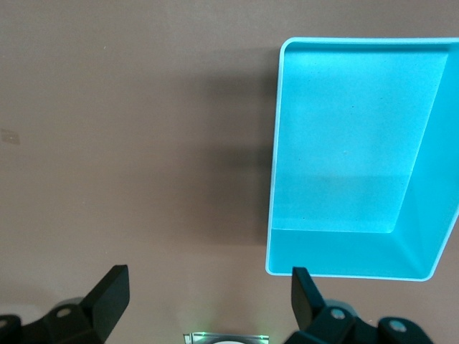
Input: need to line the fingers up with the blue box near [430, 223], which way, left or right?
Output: It's right for the blue box near [430, 223].
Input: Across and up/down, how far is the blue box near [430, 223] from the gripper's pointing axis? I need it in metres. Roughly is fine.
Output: Move the gripper 0.30 m right and 0.04 m down.
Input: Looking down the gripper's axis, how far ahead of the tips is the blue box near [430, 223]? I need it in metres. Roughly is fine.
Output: 0.23 m from the fingertips.
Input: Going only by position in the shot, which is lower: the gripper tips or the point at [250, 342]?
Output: In the shot, the point at [250, 342] appears lower than the gripper tips.
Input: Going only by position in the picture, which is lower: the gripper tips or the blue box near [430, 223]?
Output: The gripper tips are lower in the picture.
